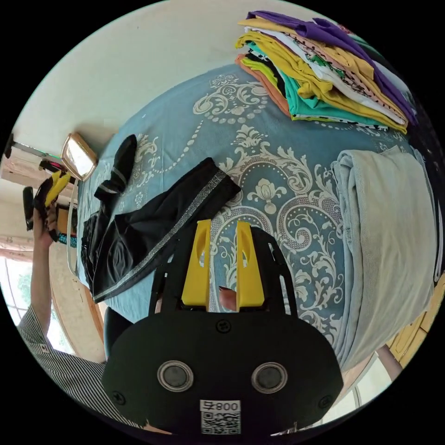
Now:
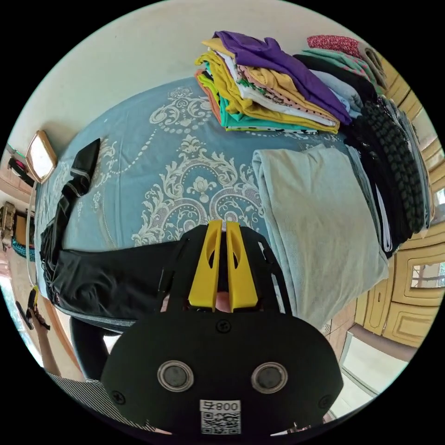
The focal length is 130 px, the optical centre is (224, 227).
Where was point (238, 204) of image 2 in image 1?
[313, 218]
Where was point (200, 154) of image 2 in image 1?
[261, 148]
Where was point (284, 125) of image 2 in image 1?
[358, 118]
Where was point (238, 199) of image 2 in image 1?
[313, 212]
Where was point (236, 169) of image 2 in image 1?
[310, 171]
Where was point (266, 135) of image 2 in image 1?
[338, 128]
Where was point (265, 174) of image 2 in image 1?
[358, 186]
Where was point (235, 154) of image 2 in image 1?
[306, 150]
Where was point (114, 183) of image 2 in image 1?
[157, 183]
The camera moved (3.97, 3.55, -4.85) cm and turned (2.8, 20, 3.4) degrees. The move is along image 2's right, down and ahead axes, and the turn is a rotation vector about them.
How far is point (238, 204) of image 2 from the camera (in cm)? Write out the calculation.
Match in image 1: (313, 218)
Lens distortion: too large to triangulate
Depth ≈ 24.7 cm
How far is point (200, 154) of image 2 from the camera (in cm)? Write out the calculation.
Match in image 1: (261, 148)
Lens distortion: too large to triangulate
Depth ≈ 26.4 cm
